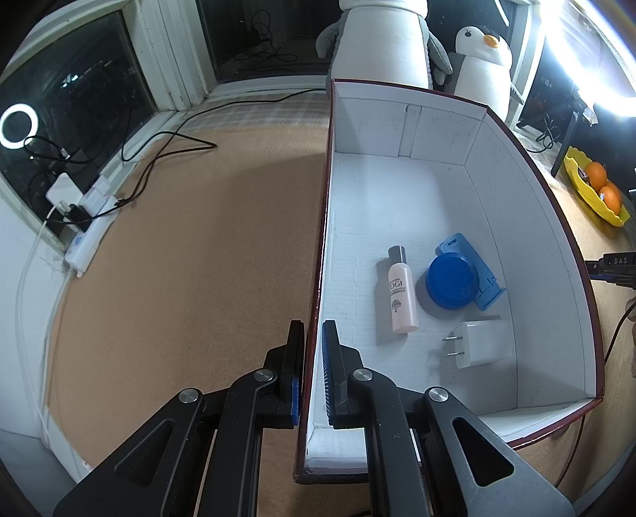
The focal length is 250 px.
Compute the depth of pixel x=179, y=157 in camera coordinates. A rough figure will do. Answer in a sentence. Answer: It's 32 cm away.
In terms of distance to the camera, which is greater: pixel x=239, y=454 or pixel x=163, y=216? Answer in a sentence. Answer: Pixel x=163, y=216 is further away.
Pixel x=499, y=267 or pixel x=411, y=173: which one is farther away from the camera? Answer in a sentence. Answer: I think pixel x=411, y=173.
